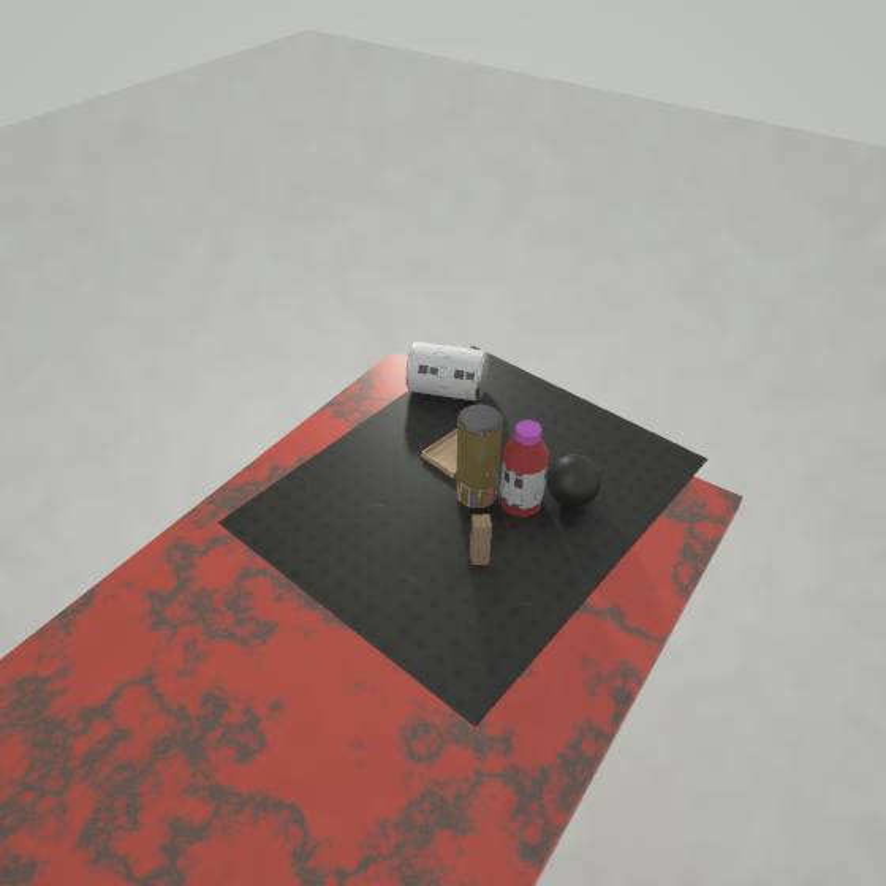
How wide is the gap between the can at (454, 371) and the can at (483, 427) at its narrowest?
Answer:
14.4 centimetres
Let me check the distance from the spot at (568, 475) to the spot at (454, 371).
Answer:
25.0 centimetres
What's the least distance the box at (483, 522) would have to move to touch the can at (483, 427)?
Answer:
6.6 centimetres
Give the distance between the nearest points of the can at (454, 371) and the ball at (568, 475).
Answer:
17.8 centimetres
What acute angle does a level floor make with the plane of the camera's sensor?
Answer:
48 deg
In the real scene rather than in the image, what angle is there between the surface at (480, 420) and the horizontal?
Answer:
1 deg
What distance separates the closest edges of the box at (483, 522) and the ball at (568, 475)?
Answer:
10.8 centimetres
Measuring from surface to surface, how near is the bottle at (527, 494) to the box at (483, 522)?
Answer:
6.9 centimetres
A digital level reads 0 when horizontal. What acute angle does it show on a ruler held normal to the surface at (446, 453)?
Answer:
88 deg
